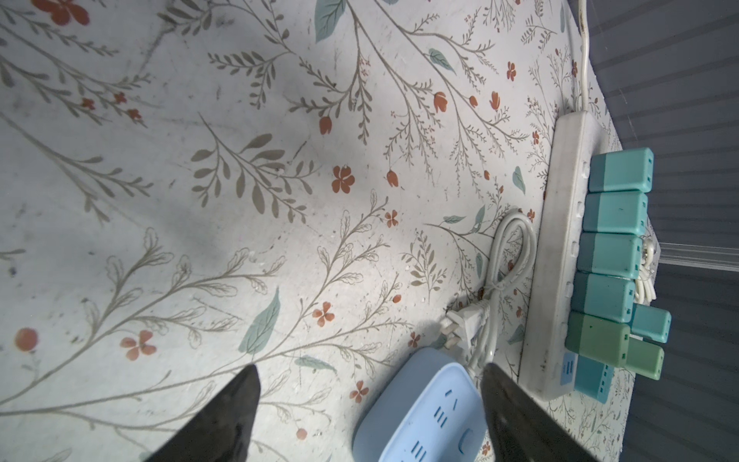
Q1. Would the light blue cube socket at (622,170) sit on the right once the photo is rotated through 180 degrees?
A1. no

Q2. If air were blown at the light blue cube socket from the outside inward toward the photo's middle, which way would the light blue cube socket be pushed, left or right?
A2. left

